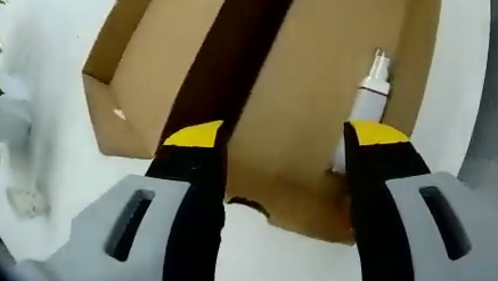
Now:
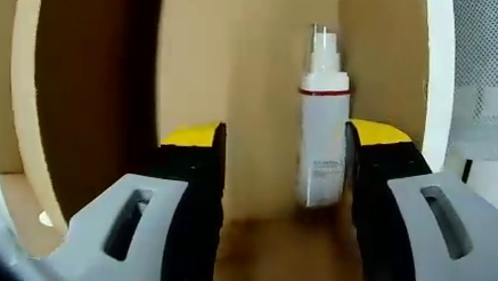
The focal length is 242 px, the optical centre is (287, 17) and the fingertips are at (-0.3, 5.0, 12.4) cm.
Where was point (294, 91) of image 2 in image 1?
[355, 87]
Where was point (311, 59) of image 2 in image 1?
[371, 70]
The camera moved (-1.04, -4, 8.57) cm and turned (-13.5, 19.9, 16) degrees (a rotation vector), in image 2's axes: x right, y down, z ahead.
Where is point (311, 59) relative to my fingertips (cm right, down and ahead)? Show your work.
In image 1: (371, 70)
Lens distortion: small
Corrected for the turn = (371, 70) rotated by (13.5, -19.9, -16) degrees = (287, -1)
Parallax in y = -1 - 59 = -60 px
Pixels from centre = -1 - 17 = -18 px
Depth = (focal length * move down - pixels from centre * move ahead) / parallax = (242 * (-4) - (-18) * 8.57) / (-60) = (-968 - (-154.26)) / (-60) = -813.74 / (-60) = 13.6 cm
Right of the camera = (x - centre x) * depth / focal length = (311 - 287) * 13.6 / 242 = 1.3 cm
Down from the camera = (y - centre y) * depth / focal length = (59 - 17) * 13.6 / 242 = 2.4 cm
Offset = (right, down, depth) - fingertips = (1.3, 2.4, 13.6) - (-0.3, 5.0, 12.4) = (1.6, -2.6, 1.2) cm
Would the fingertips close on that exact spot? no
